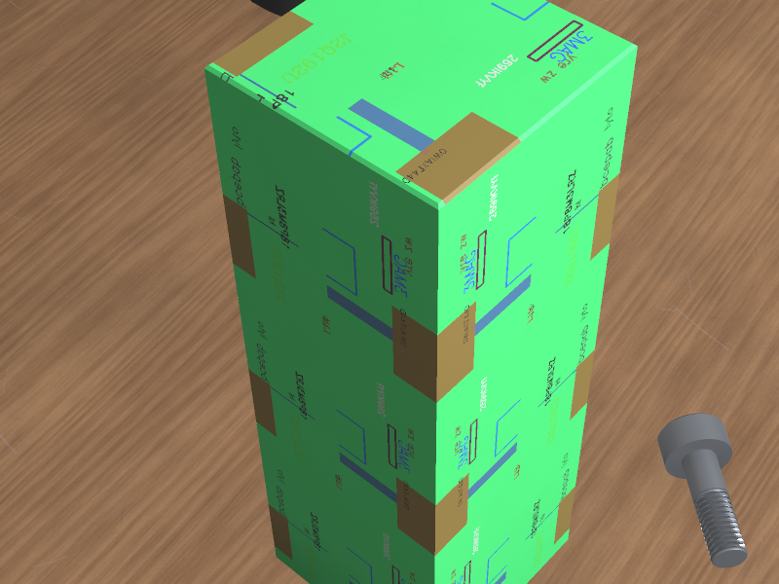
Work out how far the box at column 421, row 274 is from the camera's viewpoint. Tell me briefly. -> Somewhere near 30.0 centimeters.
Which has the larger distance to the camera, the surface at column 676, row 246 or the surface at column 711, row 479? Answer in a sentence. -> The surface at column 676, row 246 lies farther out.
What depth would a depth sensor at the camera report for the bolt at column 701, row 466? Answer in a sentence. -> I'd say 46.5 centimeters.
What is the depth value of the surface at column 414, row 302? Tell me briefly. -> 30.8 centimeters, roughly.
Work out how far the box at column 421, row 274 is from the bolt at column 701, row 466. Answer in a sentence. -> My estimate is 20.0 centimeters.
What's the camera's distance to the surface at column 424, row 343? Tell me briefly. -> Roughly 31.6 centimeters.
